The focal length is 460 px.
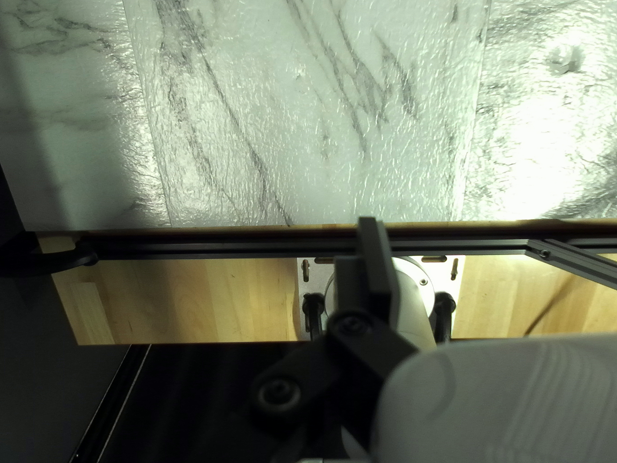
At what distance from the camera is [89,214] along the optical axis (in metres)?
0.498

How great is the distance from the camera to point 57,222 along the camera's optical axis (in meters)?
0.503

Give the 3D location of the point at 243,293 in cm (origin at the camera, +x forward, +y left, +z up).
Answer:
(55.2, 7.6, -7.2)

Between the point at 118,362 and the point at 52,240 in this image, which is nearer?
the point at 52,240

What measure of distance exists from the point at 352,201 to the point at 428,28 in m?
0.172

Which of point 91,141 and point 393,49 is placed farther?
point 91,141

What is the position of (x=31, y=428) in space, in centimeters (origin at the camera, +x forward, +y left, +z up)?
(64.6, 37.8, -26.8)

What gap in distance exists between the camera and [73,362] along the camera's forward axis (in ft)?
2.438

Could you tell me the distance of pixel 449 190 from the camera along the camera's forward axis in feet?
1.556

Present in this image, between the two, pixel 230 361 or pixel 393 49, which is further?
pixel 230 361

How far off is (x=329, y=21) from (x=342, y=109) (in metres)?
0.075

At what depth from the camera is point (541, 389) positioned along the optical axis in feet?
0.239

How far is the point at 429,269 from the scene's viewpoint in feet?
1.716

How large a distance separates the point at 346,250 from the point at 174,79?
0.774 ft

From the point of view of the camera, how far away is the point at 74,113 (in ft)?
1.466

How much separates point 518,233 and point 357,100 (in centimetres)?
22.5

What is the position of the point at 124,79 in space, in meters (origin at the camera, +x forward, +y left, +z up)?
(0.430, 0.164, 0.136)

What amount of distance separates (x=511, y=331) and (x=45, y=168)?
55.0 cm

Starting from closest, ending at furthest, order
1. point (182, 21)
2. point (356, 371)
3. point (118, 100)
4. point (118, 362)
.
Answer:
1. point (356, 371)
2. point (182, 21)
3. point (118, 100)
4. point (118, 362)

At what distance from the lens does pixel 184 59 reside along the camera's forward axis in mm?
421

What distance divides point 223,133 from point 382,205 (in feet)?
0.568

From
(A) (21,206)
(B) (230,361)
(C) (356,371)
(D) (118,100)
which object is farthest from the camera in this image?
(B) (230,361)

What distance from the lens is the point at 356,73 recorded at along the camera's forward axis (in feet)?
1.385
